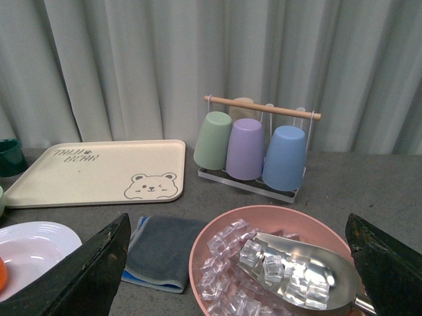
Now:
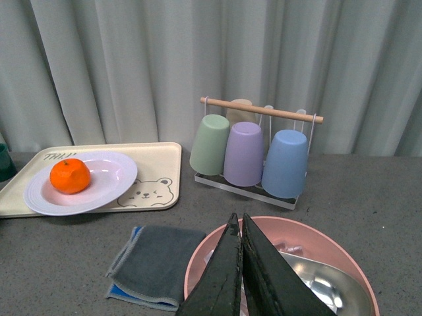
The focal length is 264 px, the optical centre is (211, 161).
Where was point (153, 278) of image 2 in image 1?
[159, 263]
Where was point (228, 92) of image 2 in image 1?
[231, 91]
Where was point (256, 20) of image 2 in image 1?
[257, 22]
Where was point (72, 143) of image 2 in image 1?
[81, 140]
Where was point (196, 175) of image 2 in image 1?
[199, 170]
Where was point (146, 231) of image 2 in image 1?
[152, 221]
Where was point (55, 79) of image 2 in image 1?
[66, 78]
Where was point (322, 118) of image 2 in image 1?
[319, 115]
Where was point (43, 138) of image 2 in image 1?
[53, 135]
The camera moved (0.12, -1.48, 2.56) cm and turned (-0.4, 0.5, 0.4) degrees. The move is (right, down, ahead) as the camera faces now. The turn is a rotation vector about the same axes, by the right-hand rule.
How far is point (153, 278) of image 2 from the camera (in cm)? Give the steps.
Same point in image 1: (159, 263)
Lens distortion: small
Without the rotation = (159, 263) rotated by (0.4, -0.5, -0.4) degrees = (157, 261)
Disparity in y = 261 - 278 = -17 px
Pixels from centre = 261 - 161 = 100 px
Depth = (focal length · move down - pixels from centre · move ahead) / disparity = (264 · (-1.48) - 100 · 2.56) / (-17) = (-390.72 - 256) / (-17) = -646.72 / (-17) = 38.0 cm
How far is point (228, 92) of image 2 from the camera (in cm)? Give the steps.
Same point in image 1: (231, 91)
Lens distortion: small
Without the rotation = (231, 91) rotated by (0.4, -0.5, -0.4) degrees = (228, 89)
Disparity in y = 89 - 92 = -3 px, too small to triangulate
Depth ≈ 67.0 cm
